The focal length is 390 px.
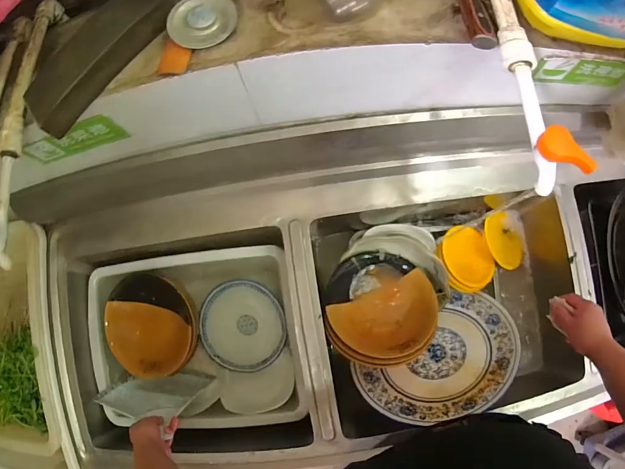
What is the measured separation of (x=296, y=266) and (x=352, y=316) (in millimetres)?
220

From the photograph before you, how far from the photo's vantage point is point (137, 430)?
1.837 feet

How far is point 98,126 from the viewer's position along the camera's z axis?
1.557ft

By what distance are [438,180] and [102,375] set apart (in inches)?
32.68

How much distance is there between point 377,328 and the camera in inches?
31.01

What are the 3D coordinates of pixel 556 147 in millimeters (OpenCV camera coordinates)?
(225, -83, 300)

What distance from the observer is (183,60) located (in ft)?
1.32

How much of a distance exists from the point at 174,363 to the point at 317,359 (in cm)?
32.3

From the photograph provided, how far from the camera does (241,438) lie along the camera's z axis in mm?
717

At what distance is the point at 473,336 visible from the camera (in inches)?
29.02

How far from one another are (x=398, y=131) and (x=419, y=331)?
0.42m

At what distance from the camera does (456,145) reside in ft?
2.08

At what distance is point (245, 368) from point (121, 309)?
11.99 inches

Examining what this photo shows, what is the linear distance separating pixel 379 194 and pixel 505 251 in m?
0.36

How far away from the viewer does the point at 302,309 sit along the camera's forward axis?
663mm

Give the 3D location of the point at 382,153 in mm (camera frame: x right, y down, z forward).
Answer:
(119, -140, 646)

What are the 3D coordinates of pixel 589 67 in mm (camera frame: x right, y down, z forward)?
(398, -253, 417)

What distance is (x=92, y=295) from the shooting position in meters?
0.76
